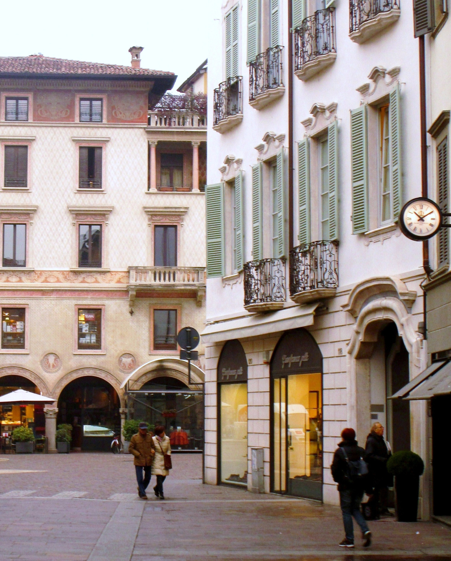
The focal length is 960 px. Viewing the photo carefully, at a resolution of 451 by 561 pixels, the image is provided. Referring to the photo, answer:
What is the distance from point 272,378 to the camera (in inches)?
824

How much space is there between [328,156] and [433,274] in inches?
187

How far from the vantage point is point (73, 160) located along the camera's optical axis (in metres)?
44.5

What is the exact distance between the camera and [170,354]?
43.9 m

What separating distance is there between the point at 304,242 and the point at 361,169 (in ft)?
8.60

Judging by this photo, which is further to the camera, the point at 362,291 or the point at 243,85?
the point at 243,85

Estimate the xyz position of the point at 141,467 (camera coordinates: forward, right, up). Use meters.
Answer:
(19.72, -1.71, -3.83)

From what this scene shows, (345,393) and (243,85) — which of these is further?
(243,85)

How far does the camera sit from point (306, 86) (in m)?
19.6

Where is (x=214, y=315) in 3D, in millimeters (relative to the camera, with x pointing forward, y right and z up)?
(24188, -268, -885)

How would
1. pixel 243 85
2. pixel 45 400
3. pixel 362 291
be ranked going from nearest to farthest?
pixel 362 291 → pixel 243 85 → pixel 45 400

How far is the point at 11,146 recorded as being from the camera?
4453 cm

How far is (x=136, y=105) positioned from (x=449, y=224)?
33452mm

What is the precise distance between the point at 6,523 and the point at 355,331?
678 centimetres

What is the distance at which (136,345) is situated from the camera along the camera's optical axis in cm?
4375

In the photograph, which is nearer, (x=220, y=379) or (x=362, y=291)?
(x=362, y=291)

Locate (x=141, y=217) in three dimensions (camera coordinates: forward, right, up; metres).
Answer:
(44.44, -3.89, 2.89)

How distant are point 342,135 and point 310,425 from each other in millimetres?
5731

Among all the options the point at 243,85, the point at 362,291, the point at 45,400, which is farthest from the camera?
the point at 45,400

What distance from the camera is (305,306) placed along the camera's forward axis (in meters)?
18.9

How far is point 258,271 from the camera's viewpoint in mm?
20812

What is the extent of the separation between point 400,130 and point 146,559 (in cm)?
817

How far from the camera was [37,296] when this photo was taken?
43.5 m
